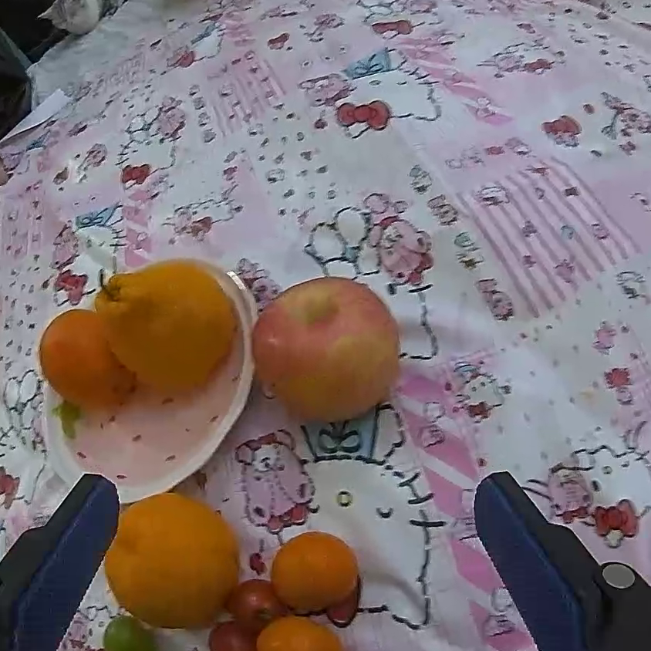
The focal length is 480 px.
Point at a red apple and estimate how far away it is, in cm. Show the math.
Pixel: (329, 338)
Edge pixels: (253, 349), (399, 349)
Apparent span = 399 - 253 = 146 px
True span ≈ 7.9 cm
Distance from the camera = focal length × true span / apparent span = 480 × 7.9 / 146 = 26.0 cm
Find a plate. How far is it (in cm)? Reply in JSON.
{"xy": [153, 442], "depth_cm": 33.1}
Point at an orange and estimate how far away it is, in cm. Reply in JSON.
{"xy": [170, 561], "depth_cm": 22.3}
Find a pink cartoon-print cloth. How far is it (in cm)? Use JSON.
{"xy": [527, 94], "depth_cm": 31.3}
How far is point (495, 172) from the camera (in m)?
0.296
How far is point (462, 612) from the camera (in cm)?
20.3
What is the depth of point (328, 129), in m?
0.386
